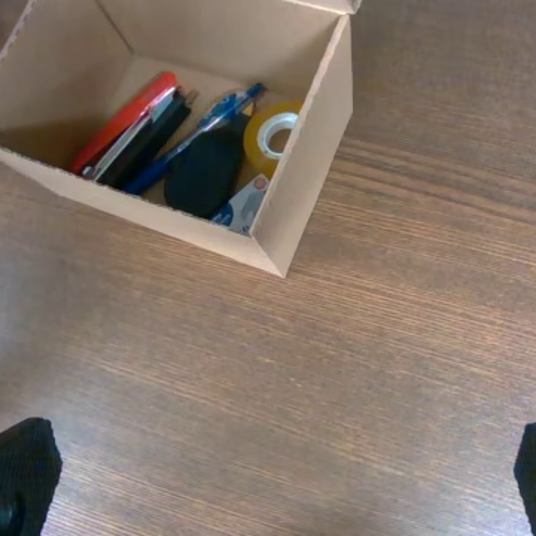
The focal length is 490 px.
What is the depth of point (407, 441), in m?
0.302
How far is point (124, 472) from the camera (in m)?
0.323
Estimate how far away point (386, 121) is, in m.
0.349
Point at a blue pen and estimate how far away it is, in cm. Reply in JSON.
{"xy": [235, 103], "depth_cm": 35.6}
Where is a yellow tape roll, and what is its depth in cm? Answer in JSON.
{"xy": [274, 119], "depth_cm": 34.1}
